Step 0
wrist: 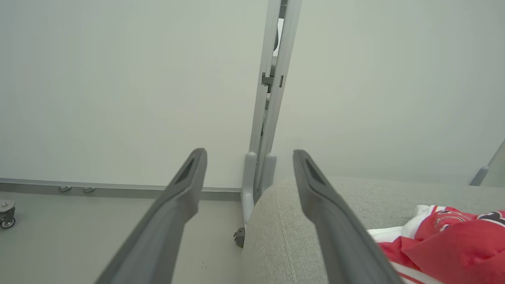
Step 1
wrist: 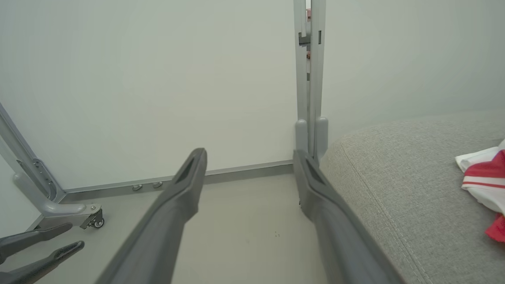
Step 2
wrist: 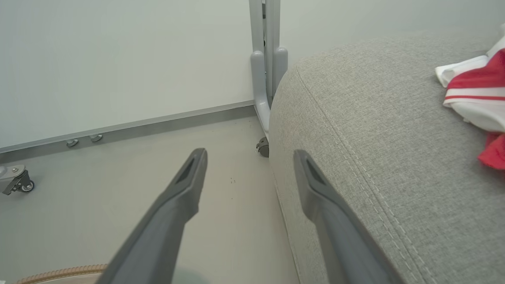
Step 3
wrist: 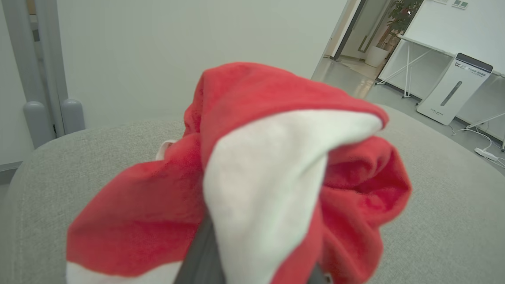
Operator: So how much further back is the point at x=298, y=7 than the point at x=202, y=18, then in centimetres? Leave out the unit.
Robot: 17.0
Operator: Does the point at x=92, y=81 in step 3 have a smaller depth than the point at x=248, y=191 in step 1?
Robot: yes
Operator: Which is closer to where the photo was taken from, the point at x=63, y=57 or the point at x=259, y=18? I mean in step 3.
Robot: point at x=63, y=57
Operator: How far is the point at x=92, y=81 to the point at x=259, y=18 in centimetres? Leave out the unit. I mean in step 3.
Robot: 47.2
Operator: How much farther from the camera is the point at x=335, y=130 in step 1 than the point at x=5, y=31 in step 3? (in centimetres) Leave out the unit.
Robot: 38.9
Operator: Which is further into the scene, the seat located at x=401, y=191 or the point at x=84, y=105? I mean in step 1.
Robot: point at x=84, y=105
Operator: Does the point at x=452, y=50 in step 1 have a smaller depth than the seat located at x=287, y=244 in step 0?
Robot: no
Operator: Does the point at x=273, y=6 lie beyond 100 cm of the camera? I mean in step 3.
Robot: no
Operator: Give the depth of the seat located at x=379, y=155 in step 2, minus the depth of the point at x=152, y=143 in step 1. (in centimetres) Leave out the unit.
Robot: -52.1
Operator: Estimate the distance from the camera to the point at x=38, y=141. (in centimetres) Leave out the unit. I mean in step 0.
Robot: 59.1
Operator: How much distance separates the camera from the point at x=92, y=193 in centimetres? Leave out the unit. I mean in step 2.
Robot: 55.2
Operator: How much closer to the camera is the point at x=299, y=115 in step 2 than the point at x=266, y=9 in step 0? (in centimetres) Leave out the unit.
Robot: 25.2
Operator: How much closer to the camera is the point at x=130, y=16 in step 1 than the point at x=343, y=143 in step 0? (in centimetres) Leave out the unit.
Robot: 20.6
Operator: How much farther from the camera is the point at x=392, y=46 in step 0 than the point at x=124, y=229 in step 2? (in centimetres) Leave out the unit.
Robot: 11.3
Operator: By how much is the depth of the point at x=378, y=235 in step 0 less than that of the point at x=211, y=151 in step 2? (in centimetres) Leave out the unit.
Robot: 34.7
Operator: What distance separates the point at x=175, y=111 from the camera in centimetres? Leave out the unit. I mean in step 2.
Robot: 65.2
